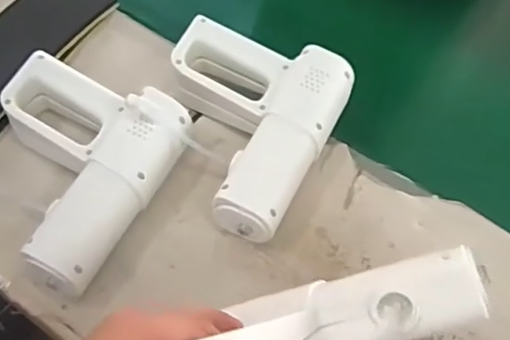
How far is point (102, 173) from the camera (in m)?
0.509
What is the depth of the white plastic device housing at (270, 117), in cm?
58.1
